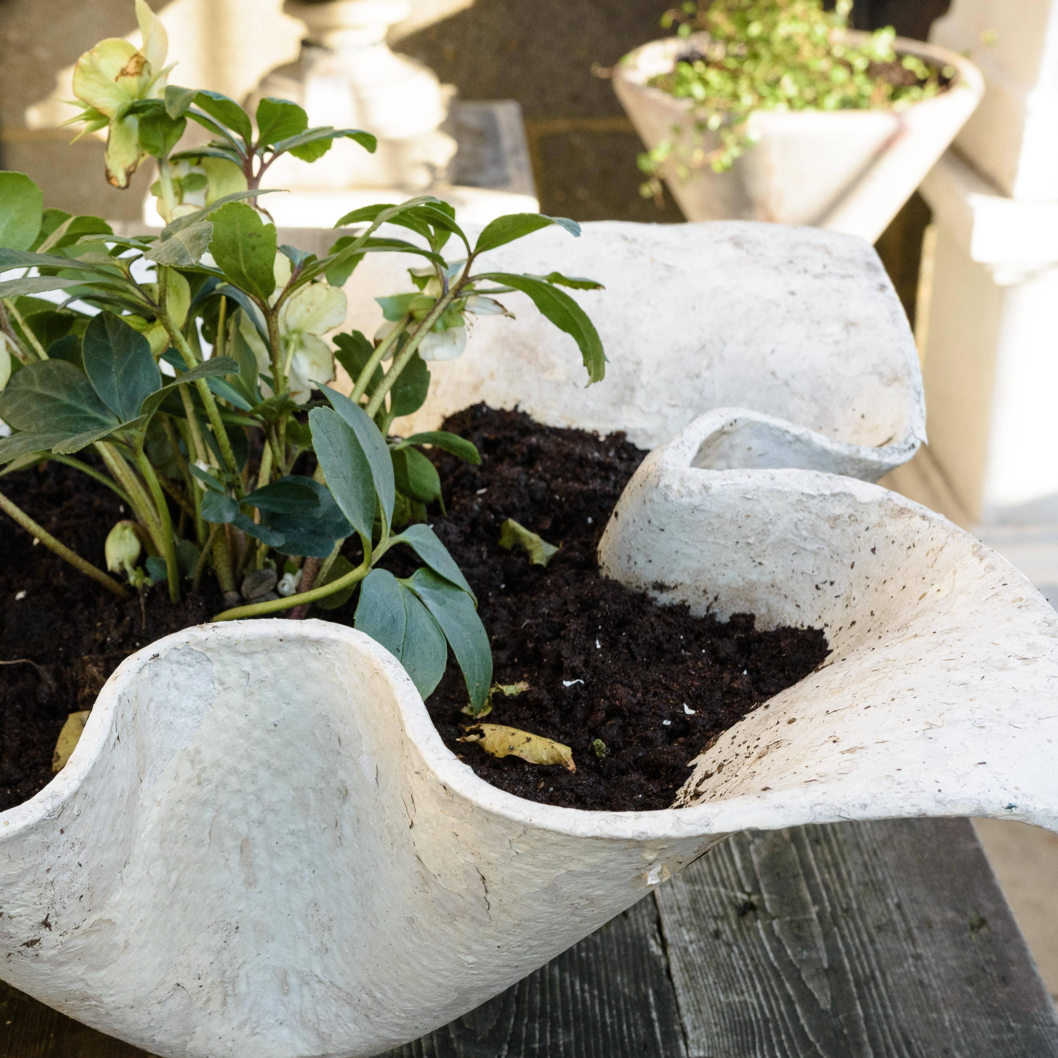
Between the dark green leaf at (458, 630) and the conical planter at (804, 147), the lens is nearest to the dark green leaf.
